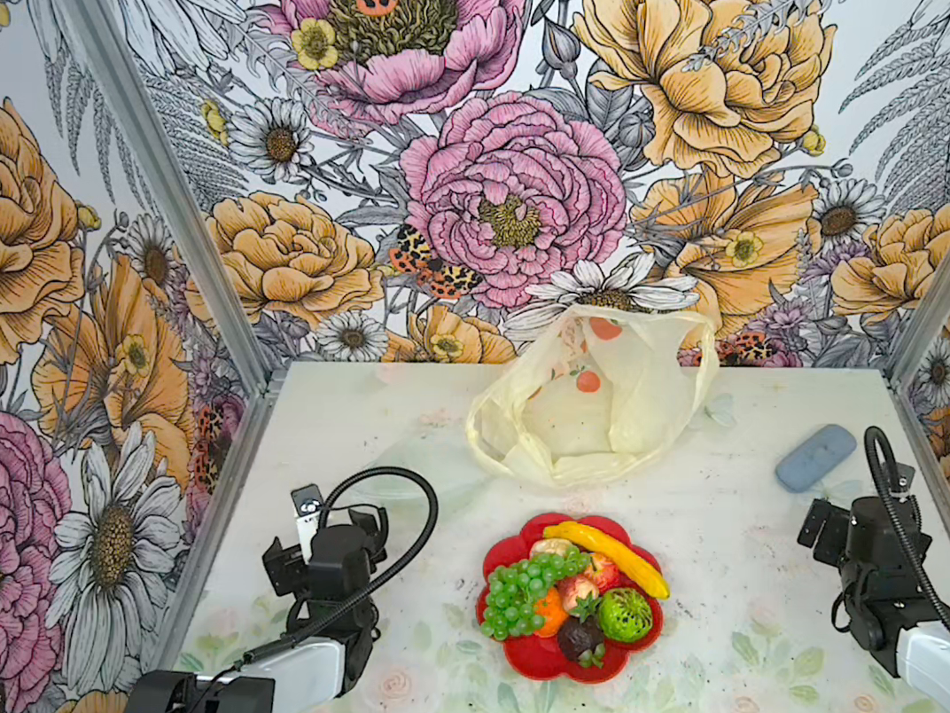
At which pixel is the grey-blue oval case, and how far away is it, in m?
(809, 463), 1.068 m
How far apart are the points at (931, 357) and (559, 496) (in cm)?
71.3
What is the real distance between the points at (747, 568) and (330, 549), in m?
0.59
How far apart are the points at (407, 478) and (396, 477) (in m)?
0.01
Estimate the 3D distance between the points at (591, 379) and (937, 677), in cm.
77.0
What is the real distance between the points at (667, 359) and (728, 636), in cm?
43.8
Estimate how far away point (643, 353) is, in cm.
110.3
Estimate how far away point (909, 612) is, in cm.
63.9
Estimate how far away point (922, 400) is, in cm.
122.1
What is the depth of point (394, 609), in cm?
94.5
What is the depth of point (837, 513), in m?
0.81
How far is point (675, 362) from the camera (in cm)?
109.8
